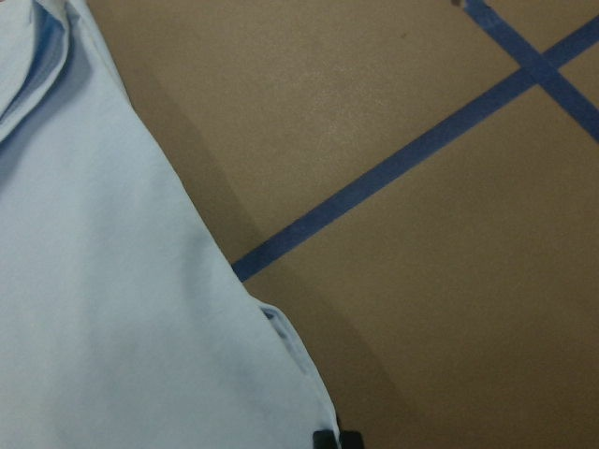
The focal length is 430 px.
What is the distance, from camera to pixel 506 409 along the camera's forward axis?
15.8 cm

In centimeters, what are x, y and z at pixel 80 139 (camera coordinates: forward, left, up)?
(23.0, 11.7, 4.4)

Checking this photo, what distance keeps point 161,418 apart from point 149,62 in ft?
0.591

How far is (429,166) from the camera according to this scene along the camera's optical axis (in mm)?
188

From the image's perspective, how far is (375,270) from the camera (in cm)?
18.1

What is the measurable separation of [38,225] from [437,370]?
0.201 meters

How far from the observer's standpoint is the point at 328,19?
219 mm

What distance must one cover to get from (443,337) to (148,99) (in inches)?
7.30

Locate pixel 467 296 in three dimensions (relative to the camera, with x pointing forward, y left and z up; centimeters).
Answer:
(17.1, -6.6, -2.9)

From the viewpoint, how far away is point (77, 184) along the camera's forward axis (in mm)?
221

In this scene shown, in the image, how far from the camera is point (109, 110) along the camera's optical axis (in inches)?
9.02

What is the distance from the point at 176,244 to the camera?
0.195 meters

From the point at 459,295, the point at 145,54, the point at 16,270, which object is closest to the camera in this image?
the point at 459,295

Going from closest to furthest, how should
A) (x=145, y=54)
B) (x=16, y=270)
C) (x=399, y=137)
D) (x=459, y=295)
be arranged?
(x=459, y=295), (x=399, y=137), (x=16, y=270), (x=145, y=54)

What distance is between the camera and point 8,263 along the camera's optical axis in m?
0.217

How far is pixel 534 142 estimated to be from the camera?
0.181 m

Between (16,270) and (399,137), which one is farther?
(16,270)

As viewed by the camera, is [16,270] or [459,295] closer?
[459,295]

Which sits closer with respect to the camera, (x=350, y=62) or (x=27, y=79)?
(x=350, y=62)

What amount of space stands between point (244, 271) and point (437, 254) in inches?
3.25

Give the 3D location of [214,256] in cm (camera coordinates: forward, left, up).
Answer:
(19.2, 3.8, -1.5)

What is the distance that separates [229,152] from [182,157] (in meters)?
0.025

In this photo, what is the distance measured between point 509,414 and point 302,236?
0.343 feet
